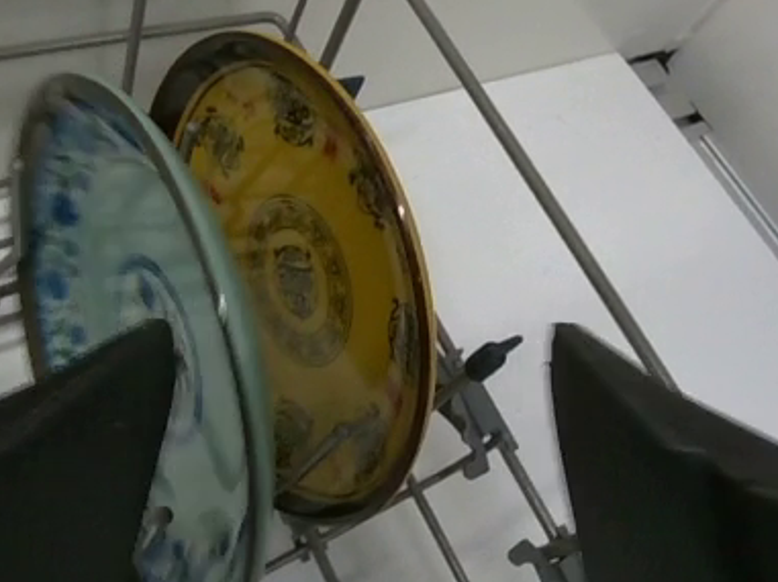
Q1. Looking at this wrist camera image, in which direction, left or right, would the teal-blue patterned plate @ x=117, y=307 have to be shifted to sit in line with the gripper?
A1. Right

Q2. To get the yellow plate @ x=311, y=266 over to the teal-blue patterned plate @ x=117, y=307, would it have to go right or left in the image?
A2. Left

